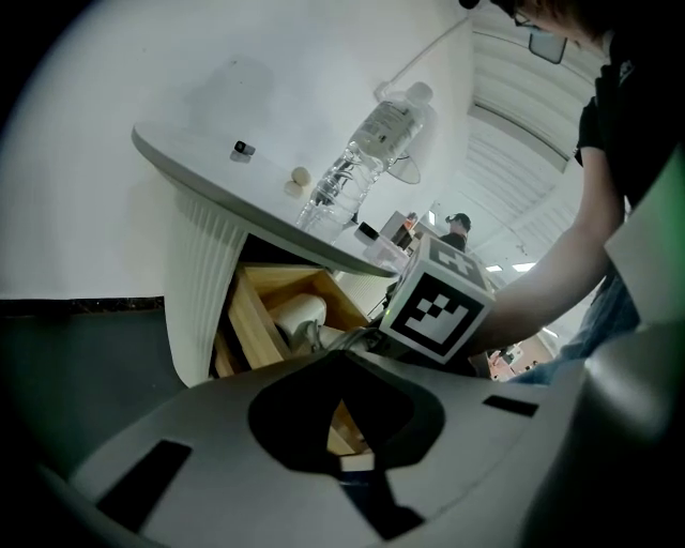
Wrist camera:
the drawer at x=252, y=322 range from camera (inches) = 7
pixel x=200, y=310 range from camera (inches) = 8
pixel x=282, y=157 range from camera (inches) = 20
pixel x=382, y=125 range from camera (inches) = 6
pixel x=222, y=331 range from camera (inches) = 10
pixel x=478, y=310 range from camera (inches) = 4
